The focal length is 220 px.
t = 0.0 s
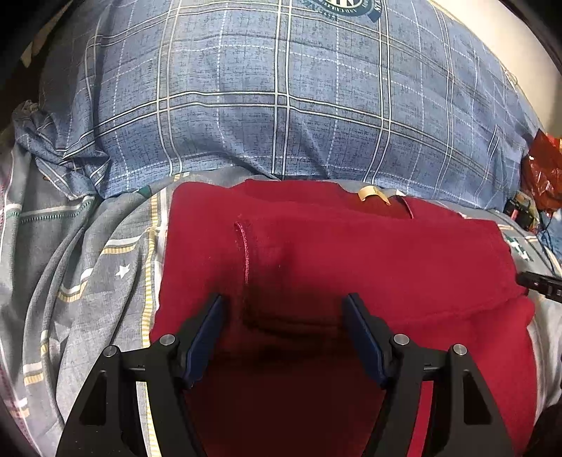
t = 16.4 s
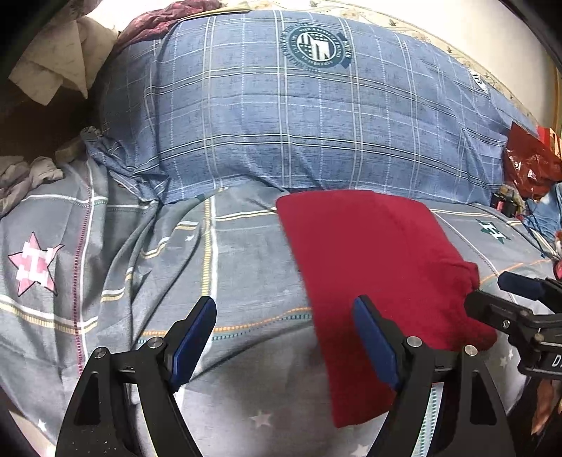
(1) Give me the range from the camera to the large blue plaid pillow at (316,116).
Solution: 37.7 cm.
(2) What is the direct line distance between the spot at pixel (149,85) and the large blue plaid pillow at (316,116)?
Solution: 35.2 cm.
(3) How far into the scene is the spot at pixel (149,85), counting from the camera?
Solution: 29.9 cm.
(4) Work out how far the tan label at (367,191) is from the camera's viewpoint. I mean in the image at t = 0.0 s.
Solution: 24.9 cm.
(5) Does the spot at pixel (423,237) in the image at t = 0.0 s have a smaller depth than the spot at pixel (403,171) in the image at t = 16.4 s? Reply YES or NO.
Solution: YES.
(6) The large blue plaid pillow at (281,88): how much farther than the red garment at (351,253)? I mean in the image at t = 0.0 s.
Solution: 6.7 cm.
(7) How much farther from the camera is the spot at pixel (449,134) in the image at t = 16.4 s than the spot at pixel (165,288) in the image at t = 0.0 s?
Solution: 26.1 cm.
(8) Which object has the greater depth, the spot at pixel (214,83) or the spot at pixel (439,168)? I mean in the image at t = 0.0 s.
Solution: The spot at pixel (439,168).
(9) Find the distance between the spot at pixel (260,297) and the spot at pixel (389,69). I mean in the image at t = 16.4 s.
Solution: 53.4 cm.
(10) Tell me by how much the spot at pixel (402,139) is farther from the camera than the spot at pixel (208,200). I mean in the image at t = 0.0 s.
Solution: 10.7 cm.
